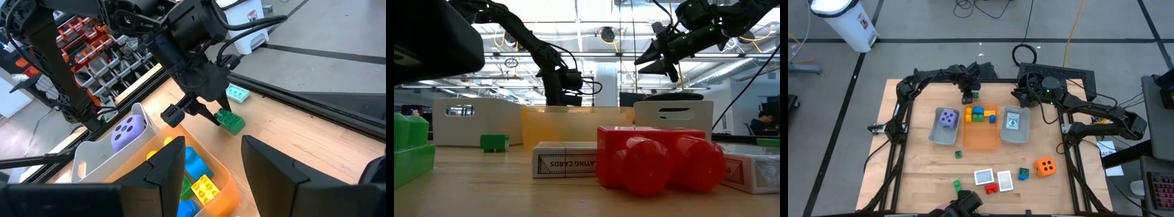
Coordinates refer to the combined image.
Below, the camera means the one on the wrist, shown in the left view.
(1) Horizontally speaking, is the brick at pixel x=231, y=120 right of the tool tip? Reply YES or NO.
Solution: YES
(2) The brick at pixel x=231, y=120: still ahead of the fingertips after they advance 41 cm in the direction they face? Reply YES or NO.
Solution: NO
